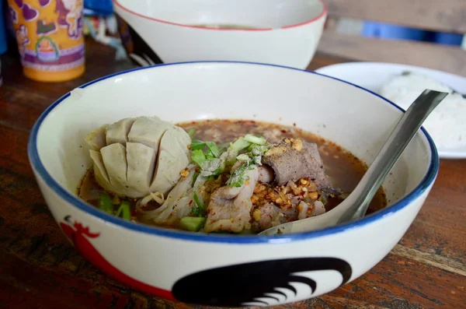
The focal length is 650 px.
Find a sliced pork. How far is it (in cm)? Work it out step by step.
Location: (296, 162)
Edges: (266, 152), (325, 172)
Size in pixels = √((325 − 266)² + (172 − 152)²) = 62 px
Real size ≈ 2.9 cm
Depth = focal length × real size / size in pixels = 650 × 2.9 / 62 = 30.4 cm
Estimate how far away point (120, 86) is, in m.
0.34
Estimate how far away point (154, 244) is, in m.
0.23
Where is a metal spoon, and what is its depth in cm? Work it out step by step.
Location: (372, 173)
Edges: (274, 234), (446, 93)
Size in pixels = √((446 − 274)² + (234 − 93)²) = 222 px
Real size ≈ 10.2 cm
Depth = focal length × real size / size in pixels = 650 × 10.2 / 222 = 29.9 cm
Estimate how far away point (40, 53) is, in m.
0.44
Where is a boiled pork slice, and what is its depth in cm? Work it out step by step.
Location: (232, 205)
Edges: (213, 231), (258, 169)
Size in pixels = √((258 − 213)² + (231 − 169)²) = 77 px
Real size ≈ 3.3 cm
Depth = focal length × real size / size in pixels = 650 × 3.3 / 77 = 27.9 cm
